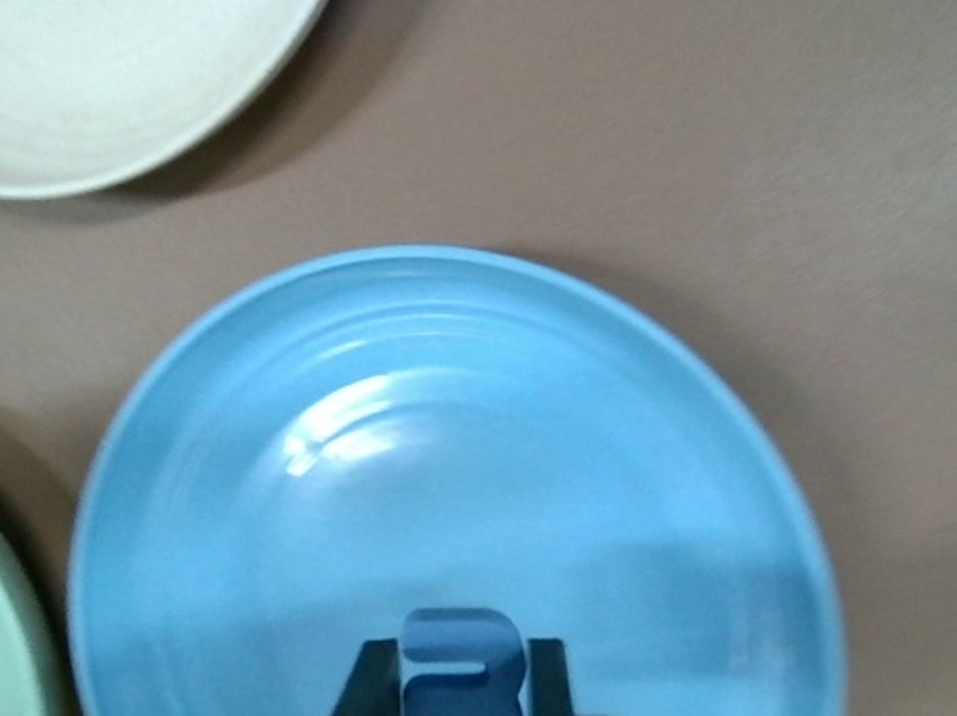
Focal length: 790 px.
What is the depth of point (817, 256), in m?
0.194
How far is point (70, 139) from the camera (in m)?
0.225
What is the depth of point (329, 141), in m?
0.219
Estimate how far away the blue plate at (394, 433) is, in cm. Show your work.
Real span ≈ 19.0 cm
Opposite edges: (82, 505), (810, 522)
Apparent span = sqrt((810 - 82)^2 + (522 - 505)^2) = 728 px
Depth = focal length * real span / apparent span = 790 * 19.0 / 728 = 20.6 cm
